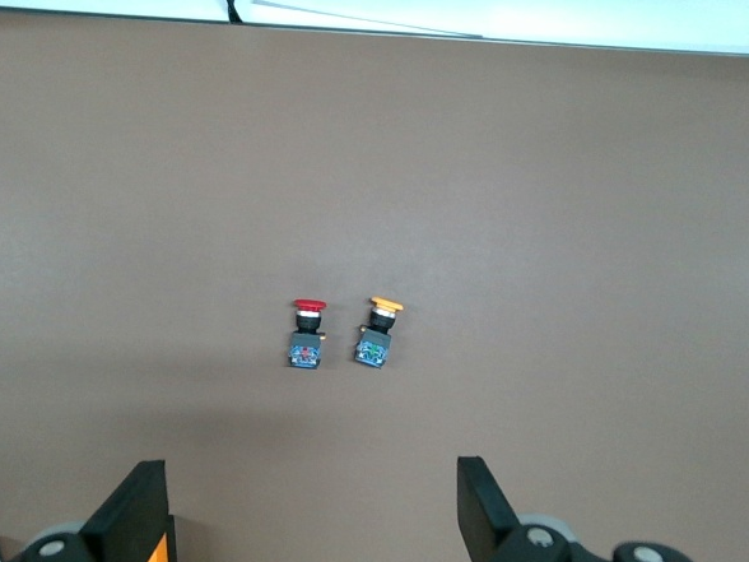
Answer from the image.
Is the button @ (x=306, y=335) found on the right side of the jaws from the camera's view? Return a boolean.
False
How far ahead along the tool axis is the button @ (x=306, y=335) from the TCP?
0.397 meters
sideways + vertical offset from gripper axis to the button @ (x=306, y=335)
Left: 0.029 meters; down: 0.041 meters
